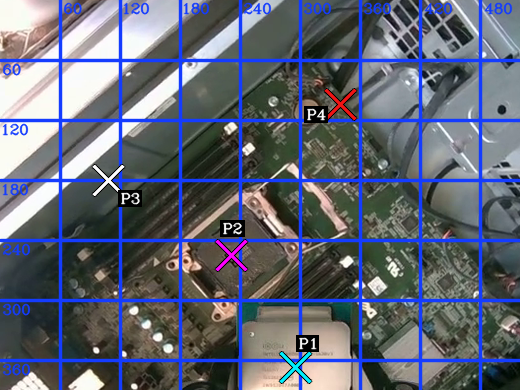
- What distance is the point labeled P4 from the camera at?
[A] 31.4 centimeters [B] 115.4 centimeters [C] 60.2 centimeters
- A
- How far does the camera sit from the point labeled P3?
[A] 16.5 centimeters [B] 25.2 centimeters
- B
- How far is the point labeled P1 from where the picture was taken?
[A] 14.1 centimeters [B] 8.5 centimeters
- A
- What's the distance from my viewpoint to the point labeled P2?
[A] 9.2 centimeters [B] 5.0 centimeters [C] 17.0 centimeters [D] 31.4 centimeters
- D
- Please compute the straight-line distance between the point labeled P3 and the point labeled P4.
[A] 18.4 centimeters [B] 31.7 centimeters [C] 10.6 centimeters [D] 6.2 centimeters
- A
